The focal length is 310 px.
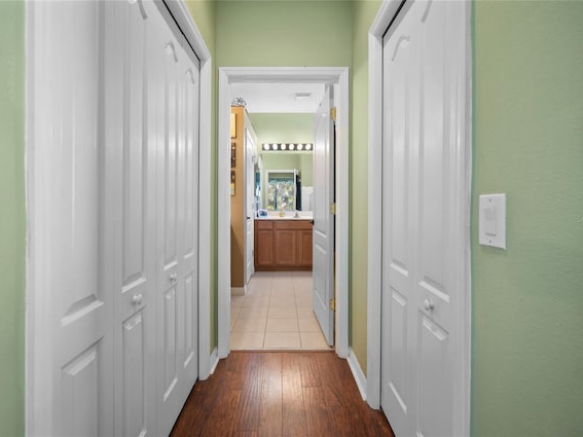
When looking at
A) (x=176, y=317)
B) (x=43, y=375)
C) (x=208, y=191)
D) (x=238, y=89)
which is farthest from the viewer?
(x=238, y=89)

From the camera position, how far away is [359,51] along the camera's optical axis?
207 cm

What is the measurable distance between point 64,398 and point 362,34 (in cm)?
225

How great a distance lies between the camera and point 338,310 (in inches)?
90.7

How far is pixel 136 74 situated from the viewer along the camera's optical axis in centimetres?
112

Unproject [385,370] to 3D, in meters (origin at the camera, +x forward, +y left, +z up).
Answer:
(1.66, -0.49, -0.80)

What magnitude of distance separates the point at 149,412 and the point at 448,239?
1.31 meters

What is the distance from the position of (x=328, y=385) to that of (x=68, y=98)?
1.96 meters

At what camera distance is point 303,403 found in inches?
69.7

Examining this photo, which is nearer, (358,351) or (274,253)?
(358,351)

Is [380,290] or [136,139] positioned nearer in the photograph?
[136,139]

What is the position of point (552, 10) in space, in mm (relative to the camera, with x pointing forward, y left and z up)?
(614, -500, 398)

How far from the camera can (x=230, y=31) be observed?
2261 mm

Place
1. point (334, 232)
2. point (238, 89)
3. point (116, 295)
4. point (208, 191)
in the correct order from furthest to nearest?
point (238, 89) > point (334, 232) > point (208, 191) > point (116, 295)

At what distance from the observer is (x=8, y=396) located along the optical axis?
1.95 feet

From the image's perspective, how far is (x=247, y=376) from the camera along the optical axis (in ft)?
6.68

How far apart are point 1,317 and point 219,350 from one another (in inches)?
72.3

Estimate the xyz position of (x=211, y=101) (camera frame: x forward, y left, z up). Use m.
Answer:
(2.06, 0.53, 0.77)

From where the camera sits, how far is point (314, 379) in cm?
201

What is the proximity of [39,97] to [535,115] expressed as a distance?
1.02m

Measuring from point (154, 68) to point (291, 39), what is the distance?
1.34 m

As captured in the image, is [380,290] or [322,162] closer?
[380,290]

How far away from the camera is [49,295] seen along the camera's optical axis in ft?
2.20
